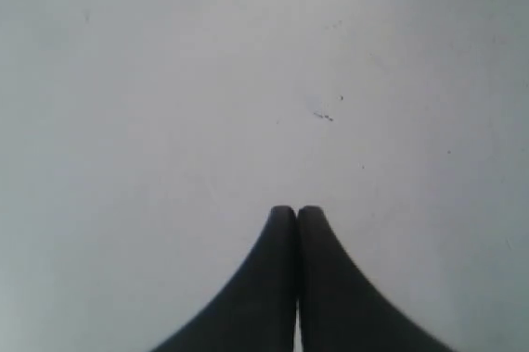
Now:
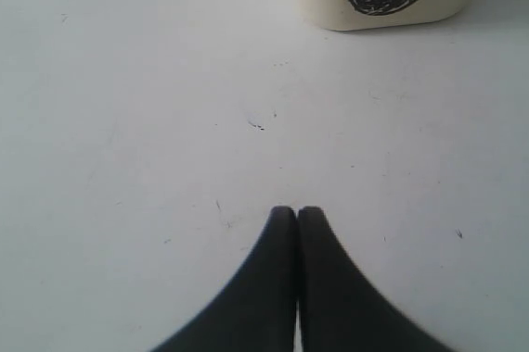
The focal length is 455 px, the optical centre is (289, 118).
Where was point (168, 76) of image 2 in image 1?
[210, 67]
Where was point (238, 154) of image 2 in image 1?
[309, 156]
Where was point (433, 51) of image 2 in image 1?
out of view
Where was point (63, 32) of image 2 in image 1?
[91, 34]
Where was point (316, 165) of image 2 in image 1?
[403, 157]
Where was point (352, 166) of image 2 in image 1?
[446, 151]
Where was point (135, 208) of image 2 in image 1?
[213, 242]
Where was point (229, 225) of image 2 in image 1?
hidden
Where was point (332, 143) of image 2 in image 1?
[416, 123]
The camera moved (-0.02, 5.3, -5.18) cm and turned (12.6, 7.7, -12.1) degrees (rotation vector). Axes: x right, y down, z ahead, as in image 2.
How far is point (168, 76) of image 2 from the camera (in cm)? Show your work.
In image 1: (210, 67)
Lens distortion: small
With the camera's turn undone = (210, 67) rotated by (-12.6, -7.7, 12.1) degrees = (148, 144)
Parallax in y = 144 - 76 = 68 px
Pixels from centre = 144 - 118 = 26 px
Depth = (focal length × move down - pixels from centre × move ahead) / parallax = (455 × 5.3 - 26 × (-5.18)) / 68 = (2411.5 - (-134.68)) / 68 = 2546.18 / 68 = 37.4 cm
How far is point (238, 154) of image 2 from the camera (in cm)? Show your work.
In image 1: (309, 156)
Lens distortion: small
With the camera's turn undone = (309, 156) rotated by (-12.6, -7.7, 12.1) degrees = (228, 257)
Parallax in y = 257 - 154 = 103 px
Pixels from centre = 257 - 118 = 139 px
Depth = (focal length × move down - pixels from centre × move ahead) / parallax = (455 × 5.3 - 139 × (-5.18)) / 103 = (2411.5 - (-720.02)) / 103 = 3131.52 / 103 = 30.4 cm
